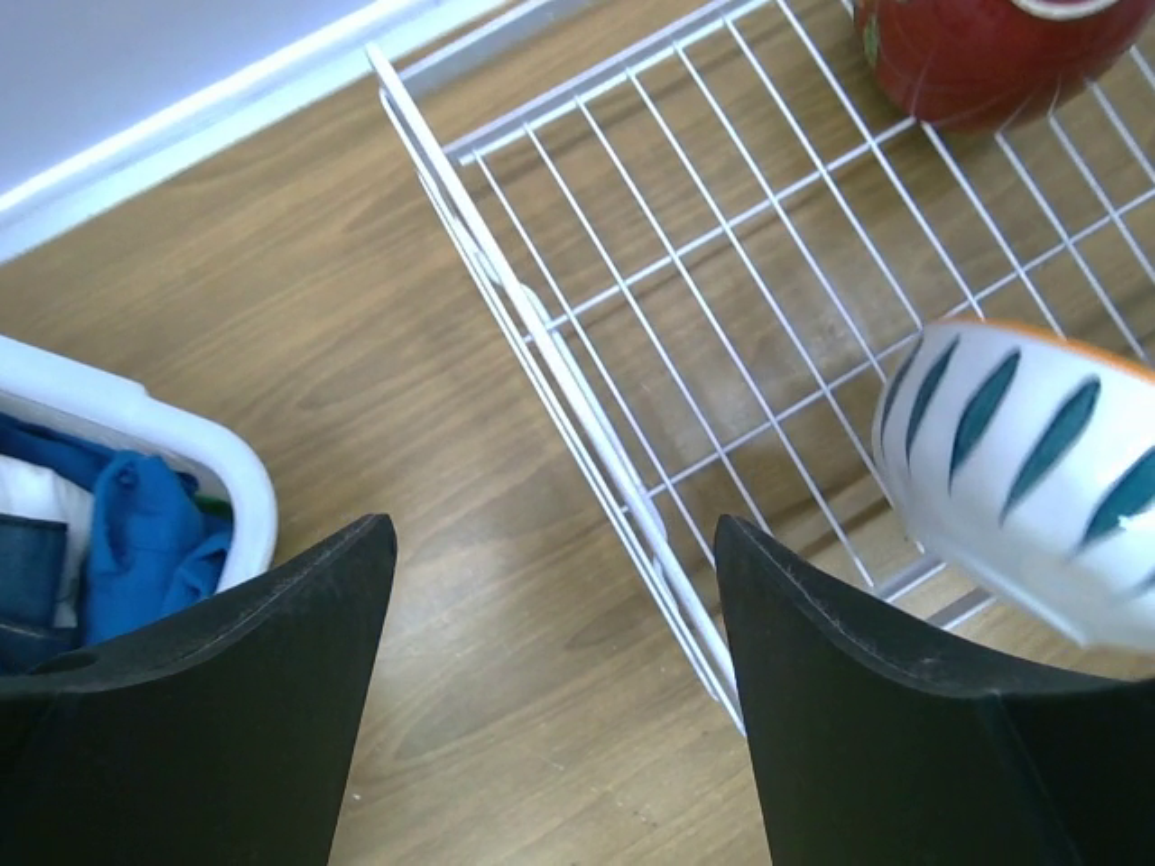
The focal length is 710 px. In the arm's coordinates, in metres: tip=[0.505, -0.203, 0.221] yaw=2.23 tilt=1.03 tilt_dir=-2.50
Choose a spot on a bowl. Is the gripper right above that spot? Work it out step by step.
Bowl: pixel (1016, 432)
Spot straight below the gripper: (561, 542)
Gap right in the image ≈ 0.106 m
Gap up in the image ≈ 0.021 m
Image right, in the arm's axes = (cos(yaw), sin(yaw)) = (cos(2.23), sin(2.23)) = (-0.612, 0.790)
Image up, in the arm's axes = (-sin(yaw), cos(yaw)) = (-0.790, -0.612)
Move = gap right × image right + gap up × image up = 0.106 × (-0.612, 0.790) + 0.021 × (-0.790, -0.612) = (-0.081, 0.071) m
New position = tip + move = (0.505, -0.203) + (-0.081, 0.071) = (0.424, -0.132) m
Distance to move = √((-0.081)² + 0.071²) = 0.108 m
Lined up (within 0.02 m)? 0.108 ≥ 0.02, so no
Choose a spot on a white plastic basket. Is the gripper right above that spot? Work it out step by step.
White plastic basket: pixel (65, 396)
Spot straight below the gripper: (561, 542)
Gap right in the image ≈ -0.170 m
Gap up in the image ≈ 0.050 m
Image right, in the arm's axes = (cos(yaw), sin(yaw)) = (cos(2.23), sin(2.23)) = (-0.612, 0.790)
Image up, in the arm's axes = (-sin(yaw), cos(yaw)) = (-0.790, -0.612)
Move = gap right × image right + gap up × image up = -0.170 × (-0.612, 0.790) + 0.050 × (-0.790, -0.612) = (0.065, -0.165) m
New position = tip + move = (0.505, -0.203) + (0.065, -0.165) = (0.570, -0.368) m
Distance to move = √(0.065² + (-0.165)²) = 0.177 m
Lined up (within 0.02 m)? 0.177 ≥ 0.02, so no
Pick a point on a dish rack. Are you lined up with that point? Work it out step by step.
Dish rack: pixel (731, 235)
Spot straight below the gripper: (561, 542)
Gap right in the image ≈ 0.087 m
Gap up in the image ≈ 0.153 m
Image right, in the arm's axes = (cos(yaw), sin(yaw)) = (cos(2.23), sin(2.23)) = (-0.612, 0.790)
Image up, in the arm's axes = (-sin(yaw), cos(yaw)) = (-0.790, -0.612)
Move = gap right × image right + gap up × image up = 0.087 × (-0.612, 0.790) + 0.153 × (-0.790, -0.612) = (-0.174, -0.025) m
New position = tip + move = (0.505, -0.203) + (-0.174, -0.025) = (0.331, -0.228) m
Distance to move = √((-0.174)² + (-0.025)²) = 0.176 m
Lined up (within 0.02 m)? 0.176 ≥ 0.02, so no
